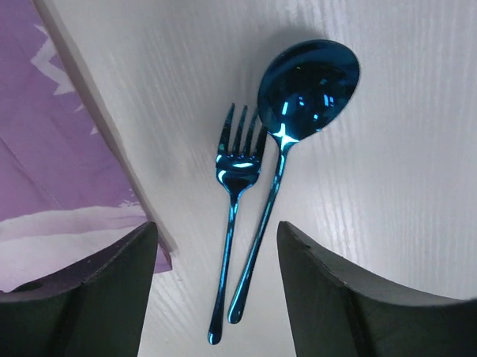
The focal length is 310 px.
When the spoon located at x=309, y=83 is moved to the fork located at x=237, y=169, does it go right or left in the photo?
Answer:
Left
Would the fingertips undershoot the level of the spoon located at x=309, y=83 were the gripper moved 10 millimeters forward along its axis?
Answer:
Yes
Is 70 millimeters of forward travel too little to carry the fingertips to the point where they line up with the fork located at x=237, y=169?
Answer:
No
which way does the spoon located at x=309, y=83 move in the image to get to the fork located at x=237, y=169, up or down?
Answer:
Down
